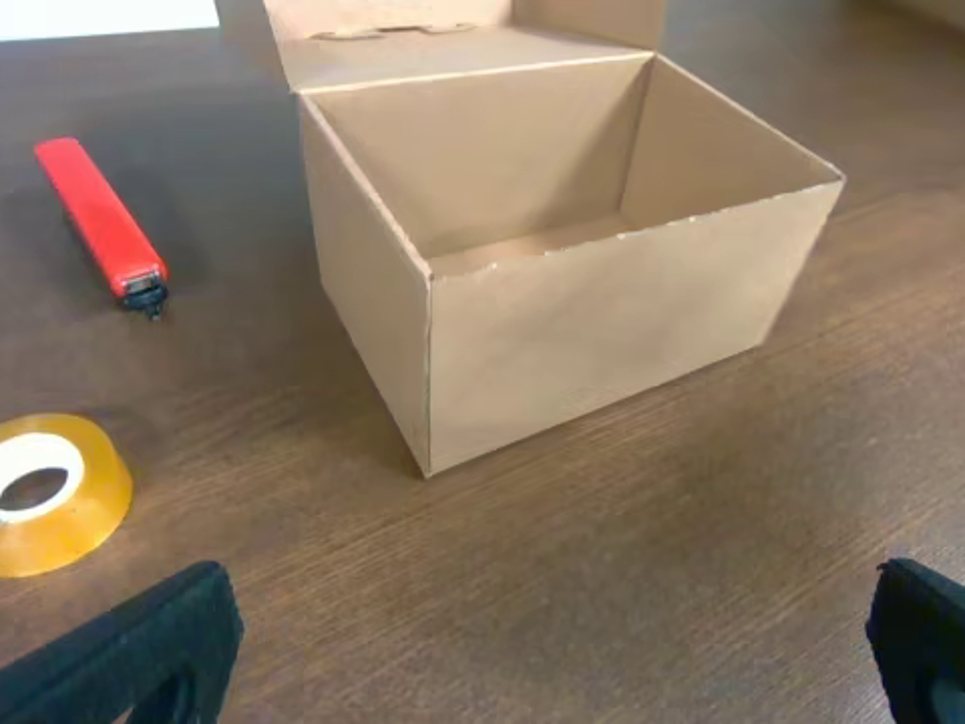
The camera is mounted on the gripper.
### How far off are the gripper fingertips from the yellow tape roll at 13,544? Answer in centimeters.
20.9 centimeters.

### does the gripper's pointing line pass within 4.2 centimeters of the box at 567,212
Yes.

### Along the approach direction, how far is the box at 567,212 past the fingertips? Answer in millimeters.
318 millimeters.

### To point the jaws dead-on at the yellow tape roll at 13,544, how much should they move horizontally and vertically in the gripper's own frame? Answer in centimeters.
17.5 centimeters left; 7.1 centimeters down.

